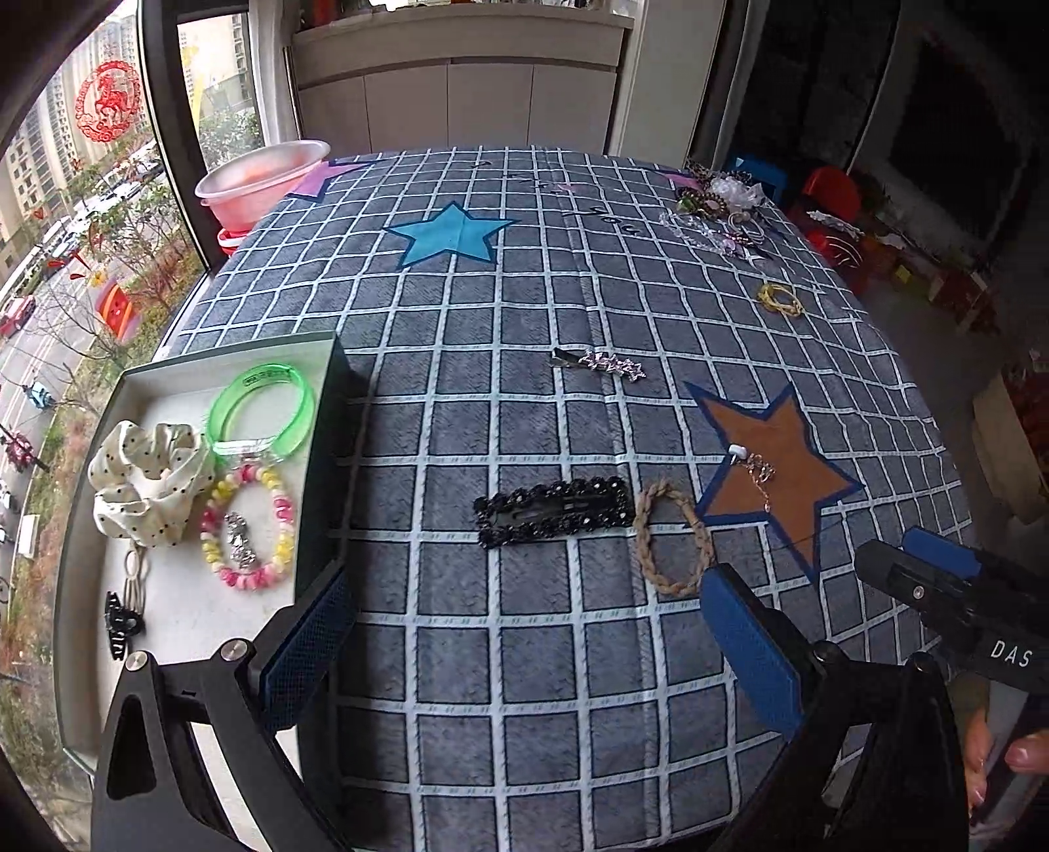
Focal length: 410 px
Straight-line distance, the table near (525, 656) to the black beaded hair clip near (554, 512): 7.5 centimeters.
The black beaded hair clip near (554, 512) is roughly 2.7 centimeters across.
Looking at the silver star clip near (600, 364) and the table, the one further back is the silver star clip.
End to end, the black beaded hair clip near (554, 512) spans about 8.3 centimeters.
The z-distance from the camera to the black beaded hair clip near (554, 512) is 20.7 centimeters.
